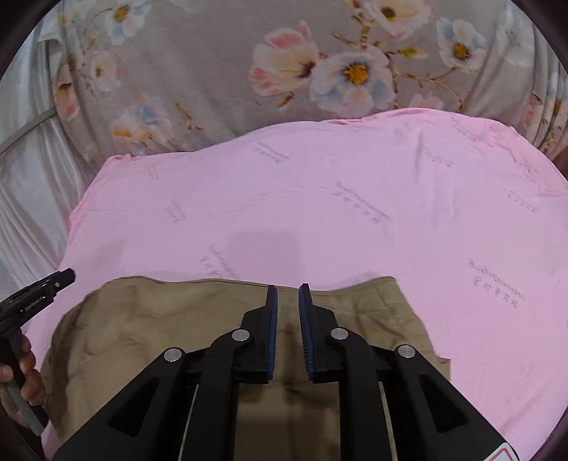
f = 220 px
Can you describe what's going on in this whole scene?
A wrist or hand-held camera looks past two black gripper fingers at a piece of olive-brown cloth lying on a pink sheet. Behind it is a grey fabric printed with large pale flowers, and at the left edge a hand holds a black device.
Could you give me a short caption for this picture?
A black gripper reaches toward crumpled fabric on a bed.
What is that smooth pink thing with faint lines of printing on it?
It looks like a pink bed sheet spread over a mattress.
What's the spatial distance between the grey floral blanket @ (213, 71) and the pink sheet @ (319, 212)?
approx. 44.2 centimetres
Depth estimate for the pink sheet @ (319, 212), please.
approx. 30.9 centimetres
